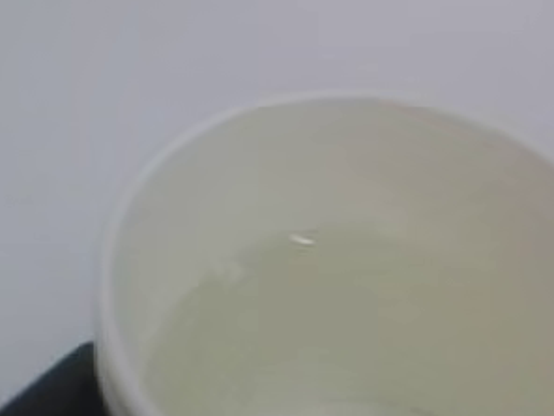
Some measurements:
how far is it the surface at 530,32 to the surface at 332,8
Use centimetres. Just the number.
7.4
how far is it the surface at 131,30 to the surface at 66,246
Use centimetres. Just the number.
10.4
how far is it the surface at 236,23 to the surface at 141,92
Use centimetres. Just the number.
5.2
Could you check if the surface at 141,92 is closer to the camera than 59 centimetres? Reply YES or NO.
YES
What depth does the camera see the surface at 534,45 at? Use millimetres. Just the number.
322
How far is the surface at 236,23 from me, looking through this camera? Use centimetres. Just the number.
32.6
